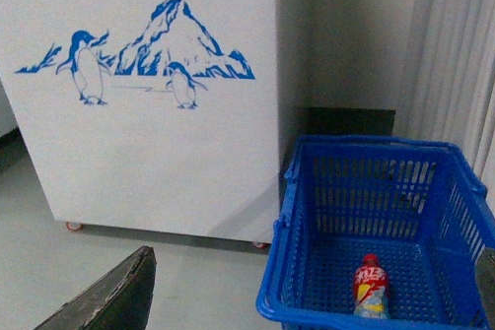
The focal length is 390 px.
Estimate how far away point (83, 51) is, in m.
0.626
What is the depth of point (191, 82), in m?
0.632
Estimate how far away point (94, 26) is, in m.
0.601
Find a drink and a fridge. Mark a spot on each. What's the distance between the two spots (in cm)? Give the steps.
Drink: at (370, 291), depth: about 68.1 cm
Fridge: at (142, 81), depth: about 64.2 cm
Difference in the image plane: about 52.2 cm
Depth difference = 68.1 - 64.2 = 3.9 cm
Total distance = sqrt(difference in the image plane^2 + depth difference^2) = sqrt(52.2^2 + 3.9^2) = 52.3 cm
